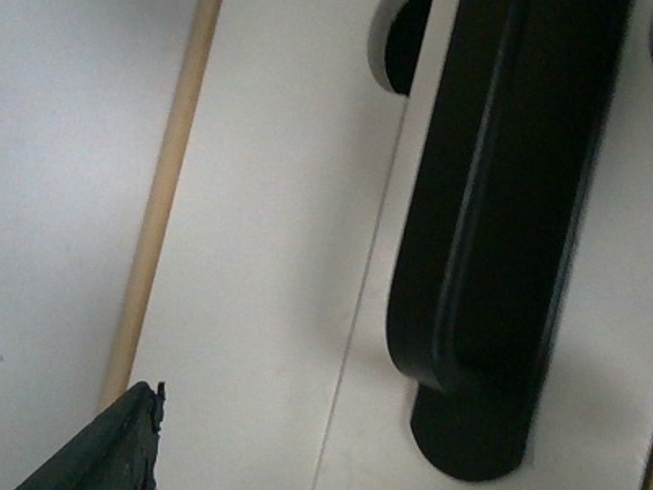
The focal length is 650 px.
**Question:** How far is the spot at <517, 173> to the spot at <572, 38> in inches?
**Answer:** 1.2 inches

**Question:** How far back from the lens is the spot at <596, 414> in inches?
**Answer:** 5.0 inches

**Question:** Estimate how far the spot at <560, 354> lies from the spot at <302, 210> in the physical scene. Use inches.
**Answer:** 3.5 inches

**Question:** Which is the closer of the two, the spot at <489, 355> or the spot at <447, 30>?
**Answer:** the spot at <489, 355>

**Question:** which one closer to camera, the spot at <302, 210> or the spot at <517, 173>?
**Answer:** the spot at <517, 173>

**Question:** How far does the camera sit from the spot at <560, 354> in inches?
**Answer:** 5.3 inches

